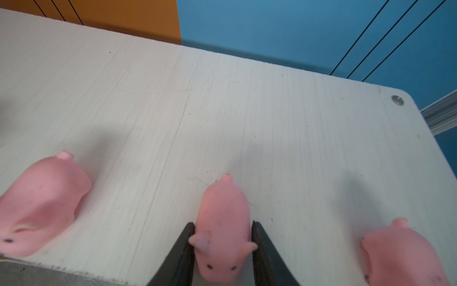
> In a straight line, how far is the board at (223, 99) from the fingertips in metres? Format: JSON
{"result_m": 0.103}
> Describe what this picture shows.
A gripper with dark fingers is at a small pink pig-like toy on a pale flat surface, with similar pink toys to the left and right and blue and orange areas behind.
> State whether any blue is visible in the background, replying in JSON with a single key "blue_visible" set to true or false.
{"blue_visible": true}
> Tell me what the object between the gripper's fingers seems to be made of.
soft rubber or plastic
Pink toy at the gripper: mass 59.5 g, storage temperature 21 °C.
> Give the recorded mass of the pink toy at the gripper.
59.5 g
